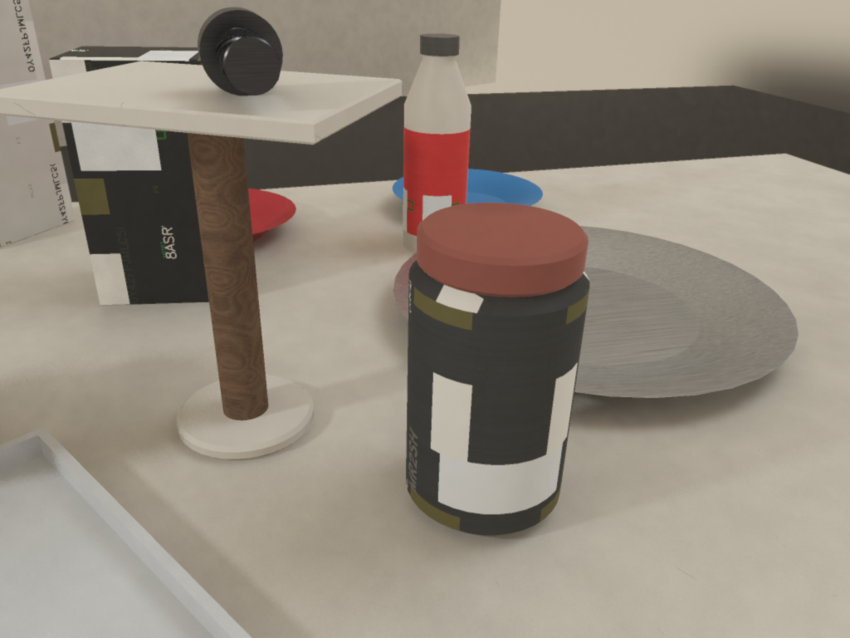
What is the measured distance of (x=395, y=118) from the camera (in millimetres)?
4362

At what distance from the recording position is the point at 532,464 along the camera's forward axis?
0.930 ft

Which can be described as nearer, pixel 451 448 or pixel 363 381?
pixel 451 448

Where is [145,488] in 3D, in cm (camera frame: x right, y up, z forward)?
(-12.9, -7.8, 32.5)

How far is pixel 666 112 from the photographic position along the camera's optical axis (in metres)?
4.745

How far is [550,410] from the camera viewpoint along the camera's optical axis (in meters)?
0.275

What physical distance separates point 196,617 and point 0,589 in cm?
7.9

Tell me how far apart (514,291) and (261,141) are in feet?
12.244

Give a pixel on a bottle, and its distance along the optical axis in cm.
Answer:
(435,135), 54.1 cm

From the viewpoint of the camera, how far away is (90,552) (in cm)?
28.6

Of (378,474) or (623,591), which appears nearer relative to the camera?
(623,591)

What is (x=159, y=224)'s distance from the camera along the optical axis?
1.535ft

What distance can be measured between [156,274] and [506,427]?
0.312 m

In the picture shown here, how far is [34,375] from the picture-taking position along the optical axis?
409 mm

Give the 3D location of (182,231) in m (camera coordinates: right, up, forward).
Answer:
(-0.163, 0.059, 0.472)

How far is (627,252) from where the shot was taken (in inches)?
22.48

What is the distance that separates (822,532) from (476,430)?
168 millimetres

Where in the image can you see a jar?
(492, 363)

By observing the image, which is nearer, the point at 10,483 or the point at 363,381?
the point at 10,483
